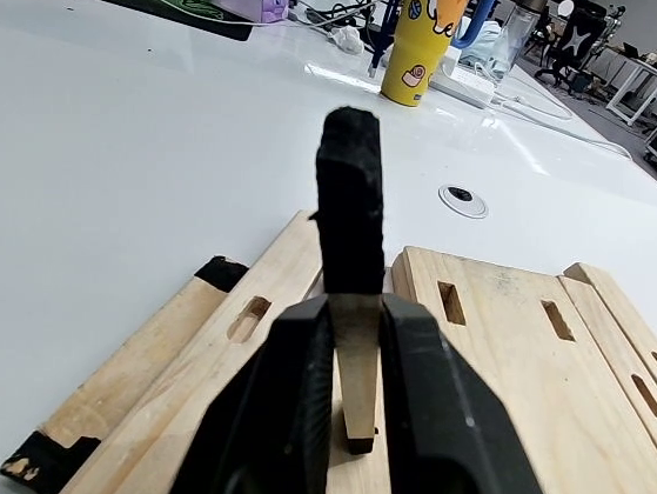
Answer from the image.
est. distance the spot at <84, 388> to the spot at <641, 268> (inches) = 20.0
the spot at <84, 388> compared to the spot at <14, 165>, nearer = spot at <84, 388>
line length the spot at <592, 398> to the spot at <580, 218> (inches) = 12.4
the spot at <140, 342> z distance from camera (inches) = 6.7
